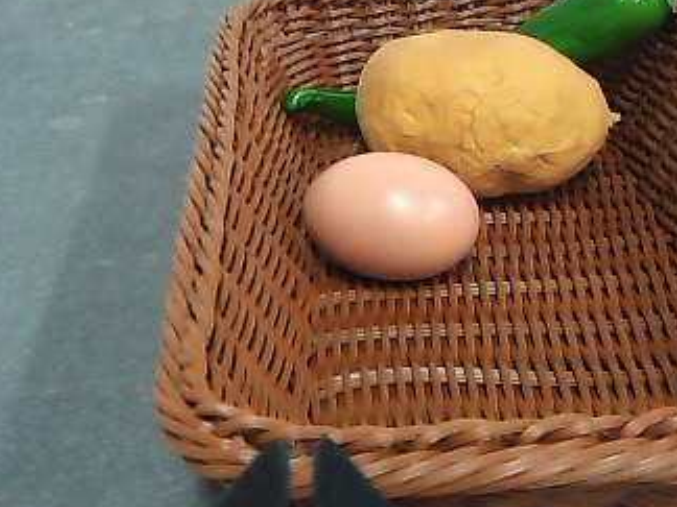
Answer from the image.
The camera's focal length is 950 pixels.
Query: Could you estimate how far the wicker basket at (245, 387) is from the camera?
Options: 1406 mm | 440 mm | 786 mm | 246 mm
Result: 246 mm
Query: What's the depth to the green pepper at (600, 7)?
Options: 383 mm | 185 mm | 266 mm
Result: 383 mm
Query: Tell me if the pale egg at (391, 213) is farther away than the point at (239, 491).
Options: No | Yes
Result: Yes
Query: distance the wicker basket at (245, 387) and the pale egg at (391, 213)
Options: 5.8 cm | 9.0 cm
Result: 9.0 cm
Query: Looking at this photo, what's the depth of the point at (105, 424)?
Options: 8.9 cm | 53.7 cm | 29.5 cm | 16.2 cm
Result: 29.5 cm
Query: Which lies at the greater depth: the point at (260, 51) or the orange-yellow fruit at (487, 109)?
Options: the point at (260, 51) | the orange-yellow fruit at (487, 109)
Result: the point at (260, 51)
